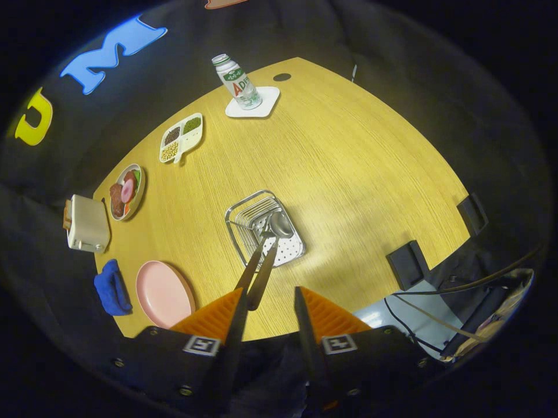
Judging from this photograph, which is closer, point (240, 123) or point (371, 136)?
point (371, 136)

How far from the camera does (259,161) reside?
37.1 centimetres

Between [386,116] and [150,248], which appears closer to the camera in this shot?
[386,116]

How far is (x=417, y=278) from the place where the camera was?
20.0 cm

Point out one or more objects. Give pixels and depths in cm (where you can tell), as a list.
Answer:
- fork (252, 264)
- plate (164, 293): 33.6 cm
- table (361, 168): 30.1 cm
- holder (263, 229): 29.3 cm

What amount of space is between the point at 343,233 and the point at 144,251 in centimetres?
47.2

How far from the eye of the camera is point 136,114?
47.4 centimetres

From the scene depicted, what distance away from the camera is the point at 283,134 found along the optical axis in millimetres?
376

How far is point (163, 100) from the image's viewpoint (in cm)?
49.0

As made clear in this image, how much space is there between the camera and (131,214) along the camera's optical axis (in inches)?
17.15

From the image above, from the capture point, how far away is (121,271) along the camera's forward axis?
0.407 m

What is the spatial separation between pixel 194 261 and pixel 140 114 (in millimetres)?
657

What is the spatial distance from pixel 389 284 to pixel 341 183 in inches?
7.91

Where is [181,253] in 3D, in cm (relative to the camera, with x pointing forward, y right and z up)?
(36.0, -21.0, -10.9)

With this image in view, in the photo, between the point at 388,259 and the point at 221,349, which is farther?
the point at 388,259

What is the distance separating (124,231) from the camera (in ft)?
1.464

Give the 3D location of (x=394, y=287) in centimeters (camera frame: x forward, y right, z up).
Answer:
(22.3, 17.3, -13.0)

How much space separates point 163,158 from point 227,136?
214mm
